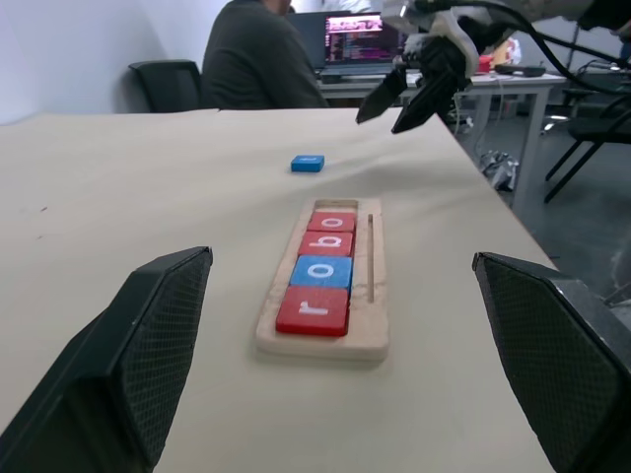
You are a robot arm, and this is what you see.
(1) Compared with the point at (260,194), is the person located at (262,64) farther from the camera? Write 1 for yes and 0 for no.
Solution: 1
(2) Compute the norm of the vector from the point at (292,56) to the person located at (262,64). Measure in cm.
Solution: 7.8cm
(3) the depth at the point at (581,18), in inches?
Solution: 13.3in
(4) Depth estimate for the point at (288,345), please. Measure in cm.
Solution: 16.3cm
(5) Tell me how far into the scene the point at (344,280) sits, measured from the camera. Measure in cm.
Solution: 19.5cm
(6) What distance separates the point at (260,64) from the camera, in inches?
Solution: 38.4in
